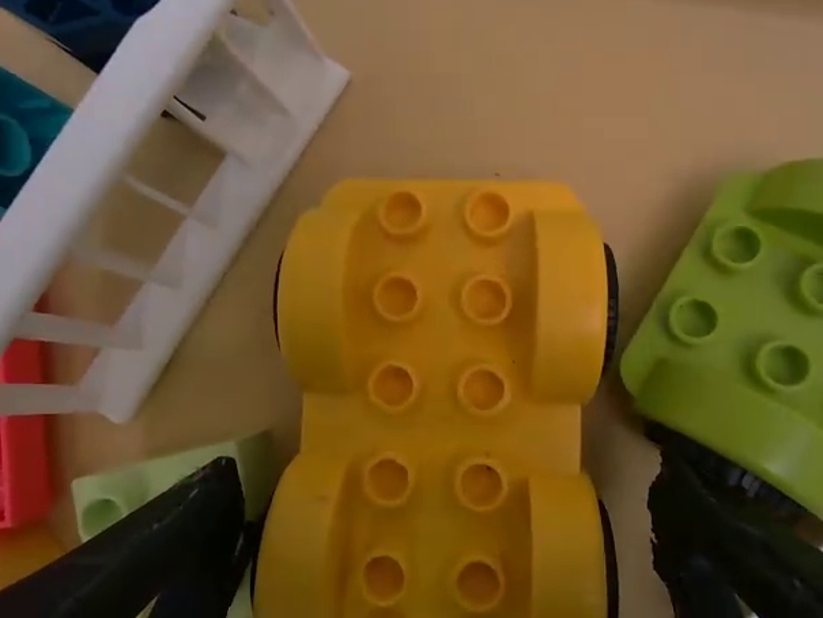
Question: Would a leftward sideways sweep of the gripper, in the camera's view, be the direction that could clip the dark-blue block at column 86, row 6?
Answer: yes

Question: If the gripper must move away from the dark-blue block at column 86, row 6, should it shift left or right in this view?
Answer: right

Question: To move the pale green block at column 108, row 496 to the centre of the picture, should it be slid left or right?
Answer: right

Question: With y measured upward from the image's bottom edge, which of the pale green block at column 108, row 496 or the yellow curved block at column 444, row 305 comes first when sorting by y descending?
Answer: the yellow curved block

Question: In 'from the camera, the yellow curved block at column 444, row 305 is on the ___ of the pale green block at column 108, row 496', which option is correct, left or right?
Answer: right

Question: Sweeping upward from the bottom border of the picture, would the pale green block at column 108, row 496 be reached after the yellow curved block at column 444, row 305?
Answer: no

